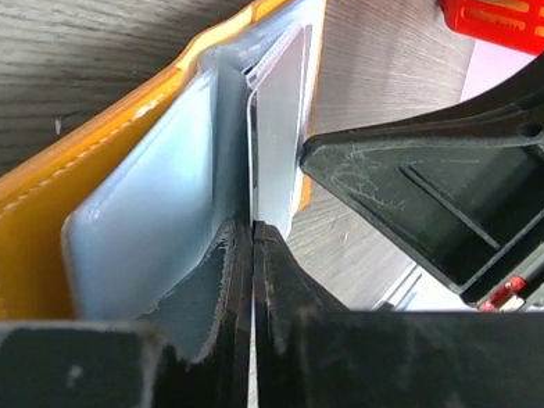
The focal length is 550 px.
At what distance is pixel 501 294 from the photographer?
20.6 cm

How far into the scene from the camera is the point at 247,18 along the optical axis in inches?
6.06

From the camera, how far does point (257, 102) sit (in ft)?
0.486

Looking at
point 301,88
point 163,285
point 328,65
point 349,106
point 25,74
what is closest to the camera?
point 25,74

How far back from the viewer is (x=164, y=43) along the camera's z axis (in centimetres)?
13.4

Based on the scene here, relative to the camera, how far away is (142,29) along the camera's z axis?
12.6cm

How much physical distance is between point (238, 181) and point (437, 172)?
0.083 m

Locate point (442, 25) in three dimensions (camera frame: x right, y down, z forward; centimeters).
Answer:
(13.4, -14.1, 42.3)

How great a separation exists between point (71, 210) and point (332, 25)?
156 millimetres

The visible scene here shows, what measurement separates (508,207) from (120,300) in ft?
0.494

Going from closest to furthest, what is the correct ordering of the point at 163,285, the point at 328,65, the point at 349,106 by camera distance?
1. the point at 163,285
2. the point at 328,65
3. the point at 349,106

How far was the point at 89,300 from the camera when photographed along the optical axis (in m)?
0.109

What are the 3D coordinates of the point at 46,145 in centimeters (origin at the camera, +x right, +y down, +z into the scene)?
(-4.6, -1.2, 11.1)

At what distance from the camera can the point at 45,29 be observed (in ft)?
0.334

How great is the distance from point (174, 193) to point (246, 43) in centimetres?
4.7

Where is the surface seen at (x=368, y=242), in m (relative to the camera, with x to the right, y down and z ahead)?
(0.071, 0.028, 0.404)

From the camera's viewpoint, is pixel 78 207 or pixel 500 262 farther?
pixel 500 262

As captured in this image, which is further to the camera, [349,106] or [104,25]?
[349,106]

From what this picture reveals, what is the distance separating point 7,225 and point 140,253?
3.3 centimetres

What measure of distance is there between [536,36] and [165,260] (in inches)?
12.72

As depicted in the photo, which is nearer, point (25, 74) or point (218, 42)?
point (25, 74)

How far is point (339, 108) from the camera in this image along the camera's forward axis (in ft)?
0.865

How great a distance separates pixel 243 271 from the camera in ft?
0.345
